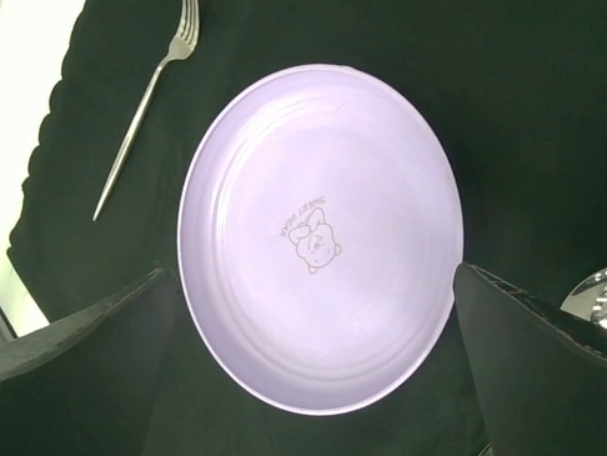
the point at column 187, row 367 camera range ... 14.4 inches
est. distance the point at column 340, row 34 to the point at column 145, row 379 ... 9.4 inches
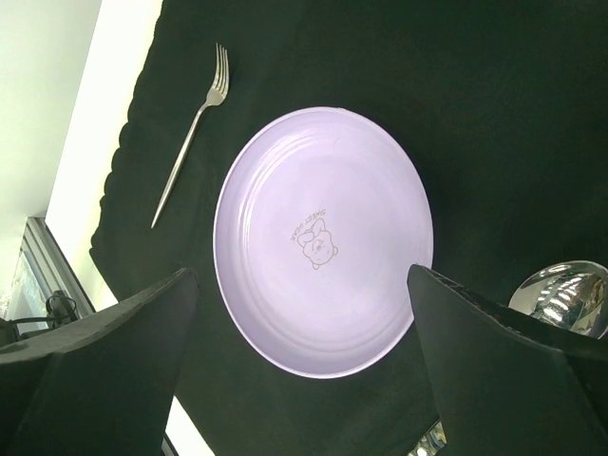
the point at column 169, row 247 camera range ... 16.7 inches
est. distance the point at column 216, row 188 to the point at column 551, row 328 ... 13.1 inches
